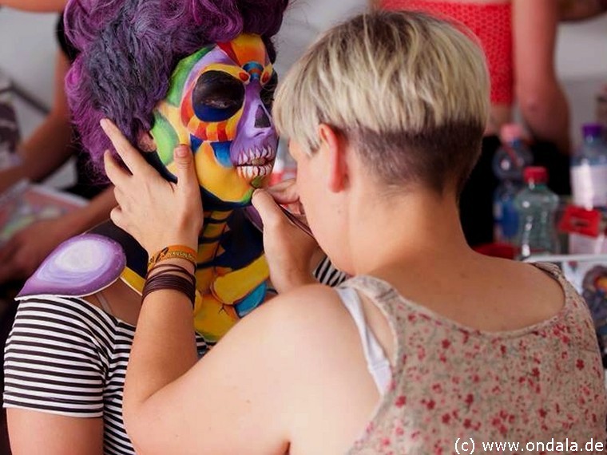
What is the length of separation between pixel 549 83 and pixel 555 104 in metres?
0.10

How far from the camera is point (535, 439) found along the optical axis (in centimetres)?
97

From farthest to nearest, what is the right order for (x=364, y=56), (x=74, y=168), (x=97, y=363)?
(x=74, y=168), (x=97, y=363), (x=364, y=56)

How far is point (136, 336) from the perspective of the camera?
3.58ft

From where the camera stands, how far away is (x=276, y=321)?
0.93 meters

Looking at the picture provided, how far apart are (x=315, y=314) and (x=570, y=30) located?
2.93 metres

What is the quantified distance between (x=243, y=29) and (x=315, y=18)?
1.62 m

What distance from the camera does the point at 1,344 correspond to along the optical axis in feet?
8.52

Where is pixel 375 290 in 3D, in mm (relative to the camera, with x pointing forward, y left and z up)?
(928, -74, -65)

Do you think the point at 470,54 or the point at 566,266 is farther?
the point at 566,266

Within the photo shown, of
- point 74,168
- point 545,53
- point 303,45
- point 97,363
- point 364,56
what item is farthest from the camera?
point 74,168

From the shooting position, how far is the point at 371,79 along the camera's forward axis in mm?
979

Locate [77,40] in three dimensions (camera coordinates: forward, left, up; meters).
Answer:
(1.30, 0.32, 0.27)

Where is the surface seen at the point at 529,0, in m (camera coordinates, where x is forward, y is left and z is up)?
(2.47, -0.61, 0.62)

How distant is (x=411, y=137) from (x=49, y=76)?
2.26m

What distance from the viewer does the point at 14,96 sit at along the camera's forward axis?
9.69 feet

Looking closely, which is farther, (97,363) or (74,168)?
(74,168)

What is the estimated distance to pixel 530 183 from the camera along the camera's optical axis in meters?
2.32

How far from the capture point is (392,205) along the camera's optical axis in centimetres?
101

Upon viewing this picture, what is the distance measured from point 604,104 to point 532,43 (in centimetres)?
86

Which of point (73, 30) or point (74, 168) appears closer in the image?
point (73, 30)

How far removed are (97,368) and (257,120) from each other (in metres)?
0.41

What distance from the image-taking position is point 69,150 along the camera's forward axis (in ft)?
9.61
